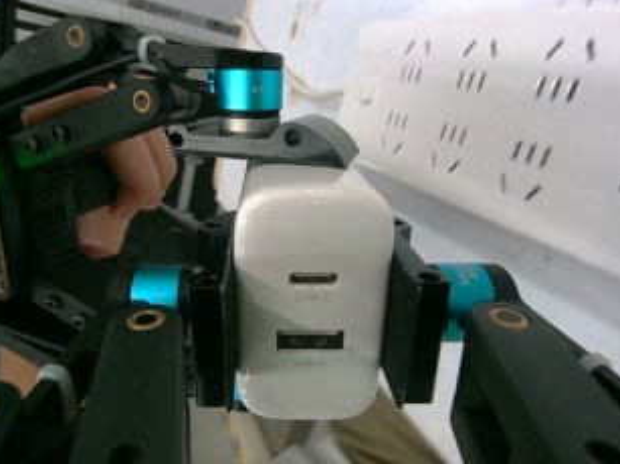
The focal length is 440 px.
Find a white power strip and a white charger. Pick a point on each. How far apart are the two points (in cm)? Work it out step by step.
White power strip: at (511, 109), depth ≈ 18.0 cm
White charger: at (316, 222), depth ≈ 8.1 cm
Difference in the image plane ≈ 10.6 cm
Depth difference = 18.0 - 8.1 = 9.9 cm
Distance = sqrt(difference in the image plane^2 + depth difference^2) = sqrt(10.6^2 + 9.9^2) = 14.5 cm
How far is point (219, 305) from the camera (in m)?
0.077
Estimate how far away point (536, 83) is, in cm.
17.2
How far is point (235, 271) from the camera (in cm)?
8.5
